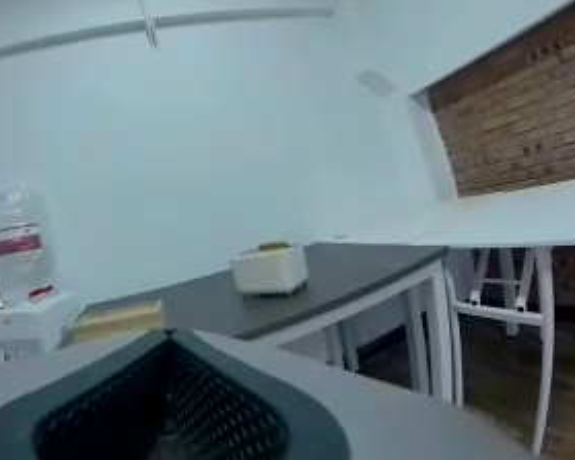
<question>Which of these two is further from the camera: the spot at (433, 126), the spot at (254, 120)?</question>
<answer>The spot at (433, 126).</answer>
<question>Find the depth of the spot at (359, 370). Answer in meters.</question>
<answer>1.62 m.</answer>
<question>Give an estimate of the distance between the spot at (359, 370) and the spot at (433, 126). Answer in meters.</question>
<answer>1.34 m.</answer>
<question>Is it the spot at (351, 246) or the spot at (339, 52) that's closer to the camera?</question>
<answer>The spot at (351, 246).</answer>
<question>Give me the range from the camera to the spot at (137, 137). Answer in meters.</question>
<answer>1.22 m.</answer>
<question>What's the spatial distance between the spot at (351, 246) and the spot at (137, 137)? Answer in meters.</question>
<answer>1.02 m.</answer>
